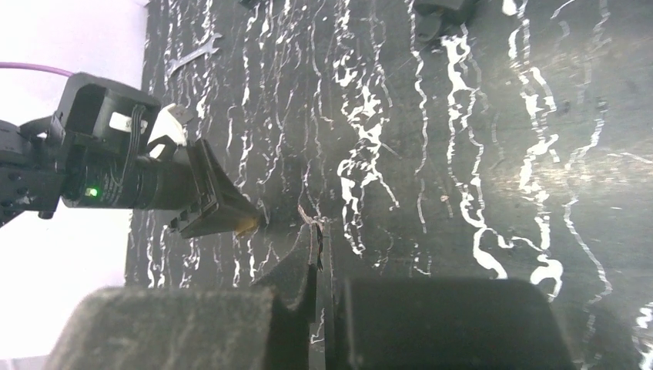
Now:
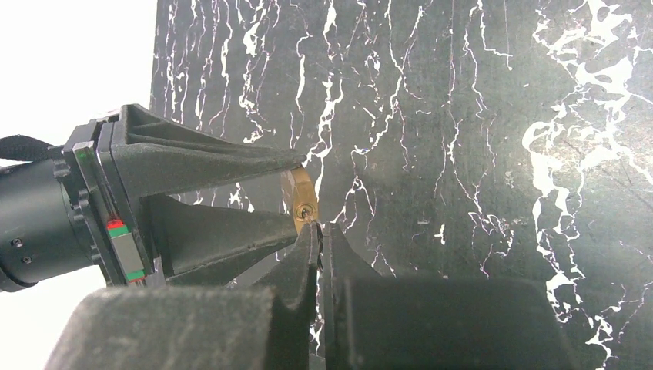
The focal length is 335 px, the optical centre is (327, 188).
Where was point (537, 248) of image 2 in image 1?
[345, 234]
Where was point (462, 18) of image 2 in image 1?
[310, 98]
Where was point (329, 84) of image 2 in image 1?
[245, 138]
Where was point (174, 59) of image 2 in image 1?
hidden
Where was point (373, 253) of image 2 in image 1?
[268, 248]
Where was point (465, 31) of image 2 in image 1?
[312, 106]
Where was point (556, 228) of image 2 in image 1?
[352, 221]
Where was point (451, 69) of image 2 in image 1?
[305, 129]
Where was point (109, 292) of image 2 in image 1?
on the gripper
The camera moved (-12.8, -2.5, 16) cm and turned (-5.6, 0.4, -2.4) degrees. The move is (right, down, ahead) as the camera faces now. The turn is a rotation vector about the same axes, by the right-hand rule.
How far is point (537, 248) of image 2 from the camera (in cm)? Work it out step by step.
Same point in image 1: (345, 234)
Lens distortion: small
Without the rotation = (345, 234) rotated by (5.6, -0.4, 2.4) degrees = (341, 202)
Parallax in x = 341 - 537 = -196 px
Pixels from centre = 341 - 327 = 14 px
Depth = (focal length × move right - pixels from centre × move ahead) / parallax = (335 × (-12.8) - 14 × 16) / (-196) = (-4288 - 224) / (-196) = -4512 / (-196) = 23.0 cm
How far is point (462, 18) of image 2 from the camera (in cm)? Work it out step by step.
Same point in image 1: (310, 98)
Lens distortion: small
Without the rotation = (310, 98) rotated by (5.6, -0.4, 2.4) degrees = (312, 61)
Parallax in x = 312 - 462 = -150 px
Pixels from centre = 312 - 327 = -15 px
Depth = (focal length × move right - pixels from centre × move ahead) / parallax = (335 × (-12.8) - (-15) × 16) / (-150) = (-4288 - (-240)) / (-150) = -4048 / (-150) = 27.0 cm
